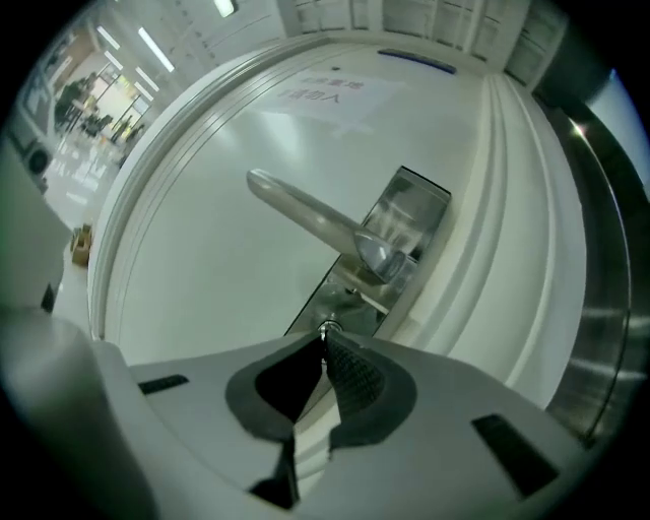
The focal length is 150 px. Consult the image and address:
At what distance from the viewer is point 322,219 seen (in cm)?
9.5

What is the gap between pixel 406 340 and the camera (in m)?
0.11

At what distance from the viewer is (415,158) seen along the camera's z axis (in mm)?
162

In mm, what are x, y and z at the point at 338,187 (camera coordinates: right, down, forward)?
(15, -83, 170)

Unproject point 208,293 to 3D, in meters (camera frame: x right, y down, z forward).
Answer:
(-0.155, 0.046, 0.172)

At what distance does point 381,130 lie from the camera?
181 millimetres

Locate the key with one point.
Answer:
(326,330)

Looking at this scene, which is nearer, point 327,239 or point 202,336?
point 327,239

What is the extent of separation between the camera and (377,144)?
176 millimetres

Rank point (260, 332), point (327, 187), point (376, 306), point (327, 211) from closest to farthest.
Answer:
point (327, 211)
point (376, 306)
point (260, 332)
point (327, 187)

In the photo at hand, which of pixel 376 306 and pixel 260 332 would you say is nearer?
pixel 376 306

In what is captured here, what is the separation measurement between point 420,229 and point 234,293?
0.717ft

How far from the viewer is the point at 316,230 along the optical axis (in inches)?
3.90

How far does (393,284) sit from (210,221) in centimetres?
25.6

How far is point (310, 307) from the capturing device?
0.14m

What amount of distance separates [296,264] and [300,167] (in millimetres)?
132

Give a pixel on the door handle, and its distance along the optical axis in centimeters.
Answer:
(305, 217), 10.0 centimeters

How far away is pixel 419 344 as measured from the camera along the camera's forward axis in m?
0.10

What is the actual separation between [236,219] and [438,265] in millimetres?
242
